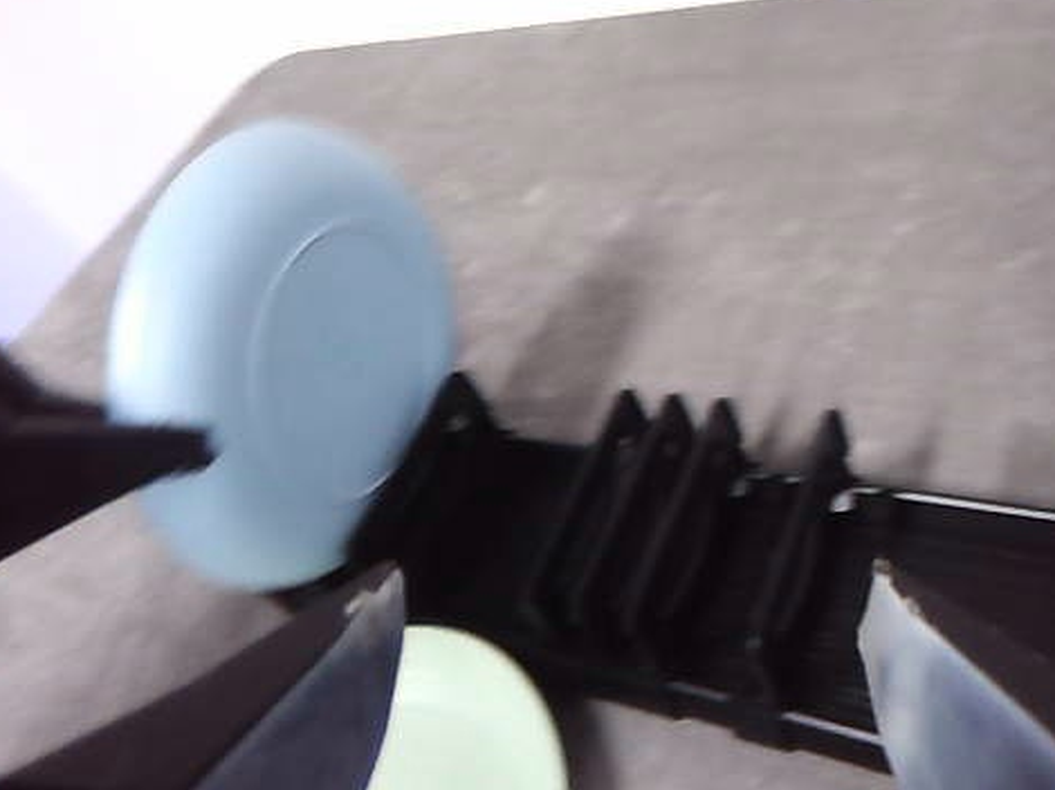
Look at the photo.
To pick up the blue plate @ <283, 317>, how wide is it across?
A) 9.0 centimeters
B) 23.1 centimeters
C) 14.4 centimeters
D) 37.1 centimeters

C

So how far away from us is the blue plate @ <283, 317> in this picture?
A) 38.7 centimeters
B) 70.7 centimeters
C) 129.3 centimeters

A

